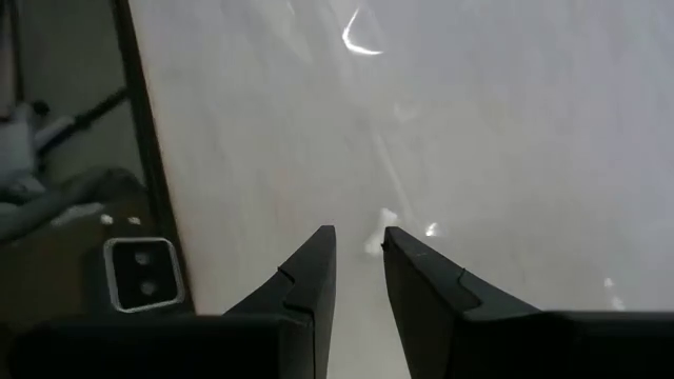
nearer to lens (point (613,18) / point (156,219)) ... point (613,18)
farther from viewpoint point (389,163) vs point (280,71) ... point (280,71)
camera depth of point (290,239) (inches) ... 7.9
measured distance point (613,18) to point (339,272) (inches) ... 7.0
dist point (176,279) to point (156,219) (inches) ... 1.9
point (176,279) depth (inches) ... 8.4
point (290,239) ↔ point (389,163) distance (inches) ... 2.8
